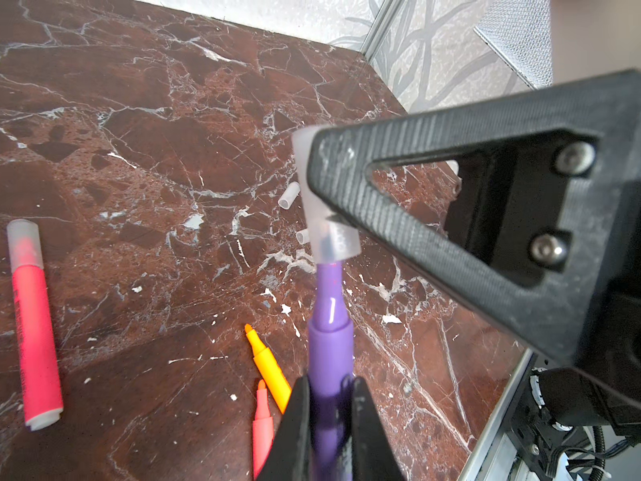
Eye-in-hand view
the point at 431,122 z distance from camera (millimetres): 67
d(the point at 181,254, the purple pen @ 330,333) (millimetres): 224
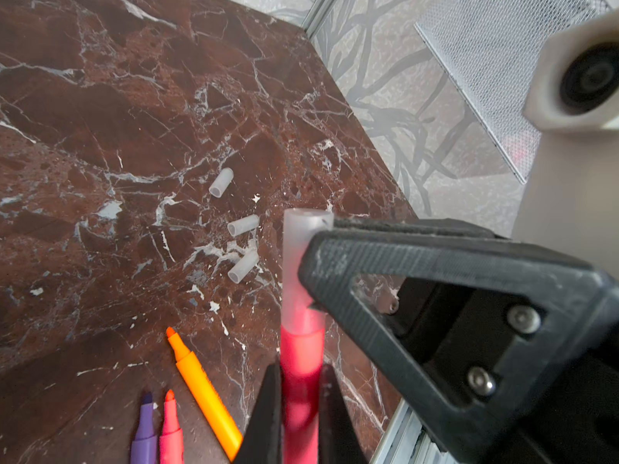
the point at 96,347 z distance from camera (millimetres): 186
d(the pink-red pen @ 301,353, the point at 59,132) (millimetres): 293
